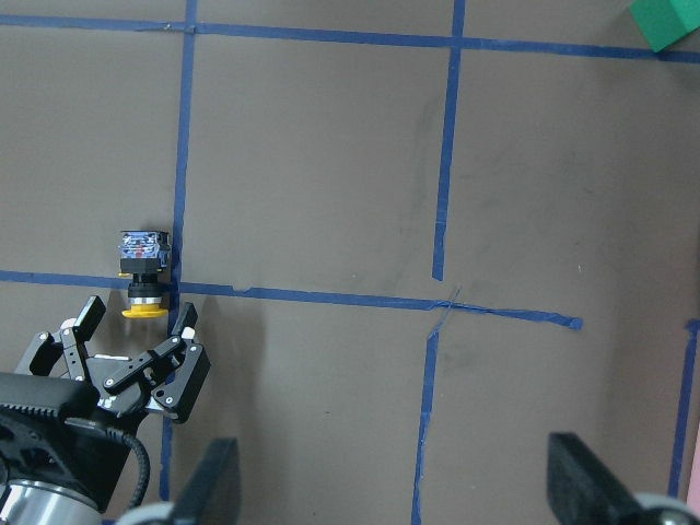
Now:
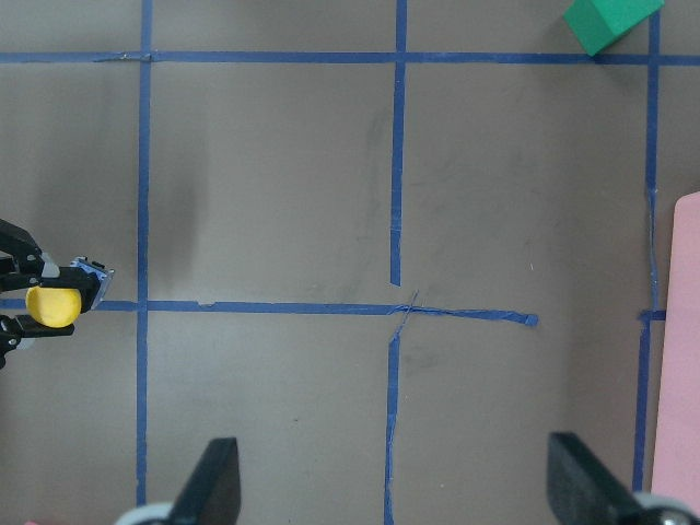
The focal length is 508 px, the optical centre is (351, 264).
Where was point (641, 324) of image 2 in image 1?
[688, 333]
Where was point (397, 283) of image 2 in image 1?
[439, 278]
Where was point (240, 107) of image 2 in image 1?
[286, 87]
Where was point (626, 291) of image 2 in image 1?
[675, 298]
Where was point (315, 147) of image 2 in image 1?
[362, 132]
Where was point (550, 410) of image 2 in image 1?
[589, 416]
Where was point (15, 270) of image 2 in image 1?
moved
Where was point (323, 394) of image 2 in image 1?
[356, 388]
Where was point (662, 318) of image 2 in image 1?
out of view
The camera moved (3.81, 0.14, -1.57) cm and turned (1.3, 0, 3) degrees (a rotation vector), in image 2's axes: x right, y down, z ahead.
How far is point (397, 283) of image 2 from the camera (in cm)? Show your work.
Match in image 1: (439, 278)
Lens distortion: small
With the camera's turn undone = (439, 278) rotated by (-1.3, 0, -3) degrees = (440, 285)
Shift in x = 440 - 397 = 43 px
Pixels from centre = 440 - 351 = 89 px
Depth = (focal length × move right - pixels from centre × move ahead) / shift = (508 × 3.81 - 89 × (-1.57)) / 43 = (1935.48 - (-139.73)) / 43 = 2075.21 / 43 = 48.3 cm
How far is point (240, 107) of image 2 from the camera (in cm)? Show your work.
Match in image 1: (286, 87)
Lens distortion: small
With the camera's turn undone = (286, 87) rotated by (-1.3, 0, -3) degrees = (278, 103)
Shift in x = 278 - 240 = 38 px
Pixels from centre = 278 - 351 = -73 px
Depth = (focal length × move right - pixels from centre × move ahead) / shift = (508 × 3.81 - (-73) × (-1.57)) / 38 = (1935.48 - 114.61) / 38 = 1820.87 / 38 = 47.9 cm
